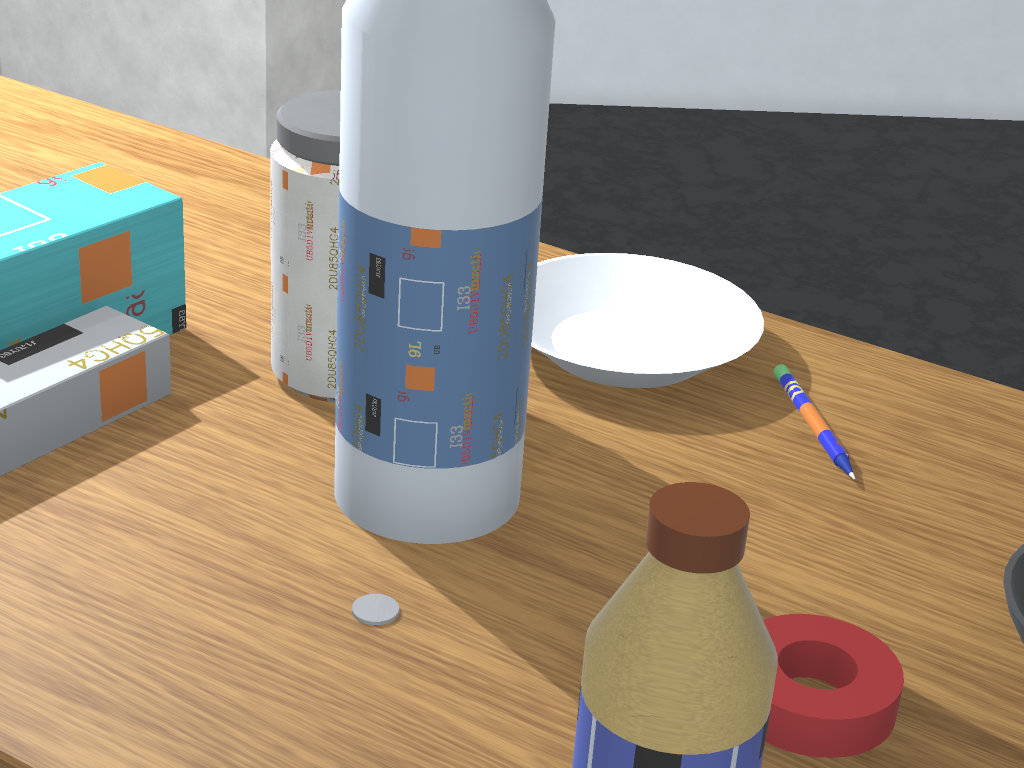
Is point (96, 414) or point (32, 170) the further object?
point (32, 170)

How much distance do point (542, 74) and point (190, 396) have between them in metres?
0.288

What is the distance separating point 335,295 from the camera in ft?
2.914

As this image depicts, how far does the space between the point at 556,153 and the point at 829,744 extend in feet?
9.173

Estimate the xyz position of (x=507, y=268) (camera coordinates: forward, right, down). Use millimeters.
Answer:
(763, -2, -49)

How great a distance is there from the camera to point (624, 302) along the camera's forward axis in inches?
40.64

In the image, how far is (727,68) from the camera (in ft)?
12.021

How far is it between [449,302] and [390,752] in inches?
7.44

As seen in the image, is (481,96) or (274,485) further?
(274,485)

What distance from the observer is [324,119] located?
872 mm

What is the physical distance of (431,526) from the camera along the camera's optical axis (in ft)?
2.664

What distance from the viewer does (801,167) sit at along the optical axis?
3448 mm

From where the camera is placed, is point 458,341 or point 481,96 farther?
point 458,341

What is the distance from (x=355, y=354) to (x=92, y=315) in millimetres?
195

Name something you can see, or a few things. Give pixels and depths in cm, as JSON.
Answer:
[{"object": "bottle", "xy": [680, 647], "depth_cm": 53.6}, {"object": "plate", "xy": [639, 319], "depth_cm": 102.0}]

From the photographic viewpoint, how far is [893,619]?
78.7 centimetres

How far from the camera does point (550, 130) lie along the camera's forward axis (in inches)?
139.39

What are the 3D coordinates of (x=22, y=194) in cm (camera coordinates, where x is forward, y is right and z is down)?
(93.8, -25.5, -9.9)
